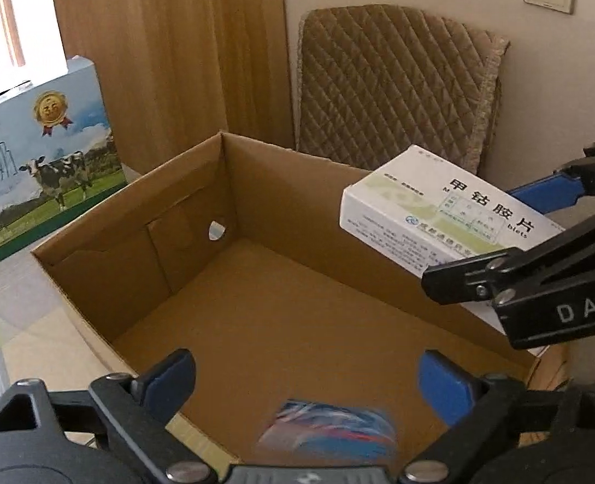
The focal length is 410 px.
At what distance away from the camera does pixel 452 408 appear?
0.351ft

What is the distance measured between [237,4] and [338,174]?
23.81 inches

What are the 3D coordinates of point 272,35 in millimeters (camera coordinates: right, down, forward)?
(-57, -455, 817)

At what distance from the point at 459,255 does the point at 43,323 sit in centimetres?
40.7

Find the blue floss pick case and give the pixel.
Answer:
[330, 431]

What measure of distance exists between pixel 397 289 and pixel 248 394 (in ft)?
0.50

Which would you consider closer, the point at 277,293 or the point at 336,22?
the point at 277,293

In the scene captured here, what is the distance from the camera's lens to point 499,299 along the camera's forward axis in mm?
109

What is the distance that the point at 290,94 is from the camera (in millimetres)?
937

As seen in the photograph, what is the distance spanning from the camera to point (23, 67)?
27.67 inches

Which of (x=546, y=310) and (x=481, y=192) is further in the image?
(x=481, y=192)

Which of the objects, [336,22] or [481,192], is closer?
[481,192]

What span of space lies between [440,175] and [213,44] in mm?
669

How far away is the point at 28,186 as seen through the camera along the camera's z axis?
0.45 metres

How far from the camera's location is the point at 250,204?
1.338ft

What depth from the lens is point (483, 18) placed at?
1.795ft

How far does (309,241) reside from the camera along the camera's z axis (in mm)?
383

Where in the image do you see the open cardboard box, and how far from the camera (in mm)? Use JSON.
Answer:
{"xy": [185, 215], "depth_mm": 371}

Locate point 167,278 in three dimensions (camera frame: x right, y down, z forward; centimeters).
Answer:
(-12.4, 3.4, 37.6)
